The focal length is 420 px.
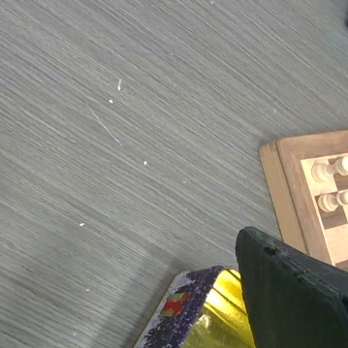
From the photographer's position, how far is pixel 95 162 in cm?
30.6

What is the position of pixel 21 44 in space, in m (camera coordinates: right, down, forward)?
(-0.113, -0.096, 0.300)

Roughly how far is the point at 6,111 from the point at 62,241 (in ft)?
0.33

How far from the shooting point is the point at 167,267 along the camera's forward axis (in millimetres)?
314

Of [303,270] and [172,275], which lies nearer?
[303,270]

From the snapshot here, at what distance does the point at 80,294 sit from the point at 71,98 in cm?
14.3

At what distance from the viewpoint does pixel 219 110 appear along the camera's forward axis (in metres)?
0.38

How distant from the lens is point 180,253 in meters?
0.32

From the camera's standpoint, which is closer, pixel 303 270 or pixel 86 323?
pixel 303 270

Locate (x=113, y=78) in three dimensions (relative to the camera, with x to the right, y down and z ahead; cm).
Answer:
(-4.9, -7.7, 33.4)

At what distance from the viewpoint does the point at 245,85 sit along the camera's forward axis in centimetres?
40.5

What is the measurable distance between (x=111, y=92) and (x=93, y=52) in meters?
0.04

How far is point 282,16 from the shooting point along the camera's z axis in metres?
0.46

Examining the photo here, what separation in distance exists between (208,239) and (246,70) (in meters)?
0.17

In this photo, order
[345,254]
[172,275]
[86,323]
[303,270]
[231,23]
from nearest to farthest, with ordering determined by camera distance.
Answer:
1. [303,270]
2. [86,323]
3. [172,275]
4. [345,254]
5. [231,23]

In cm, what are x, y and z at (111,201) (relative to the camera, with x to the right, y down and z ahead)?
(-4.6, 2.0, 30.5)

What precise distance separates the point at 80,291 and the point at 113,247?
3.9 centimetres

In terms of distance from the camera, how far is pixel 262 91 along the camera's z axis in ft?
1.35

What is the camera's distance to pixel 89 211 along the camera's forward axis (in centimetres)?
29.4

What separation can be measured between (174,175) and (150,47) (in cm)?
11.2

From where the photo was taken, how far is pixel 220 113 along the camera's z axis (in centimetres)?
37.9

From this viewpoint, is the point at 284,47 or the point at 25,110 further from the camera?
the point at 284,47

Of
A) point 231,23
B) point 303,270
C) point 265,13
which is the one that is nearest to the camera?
point 303,270
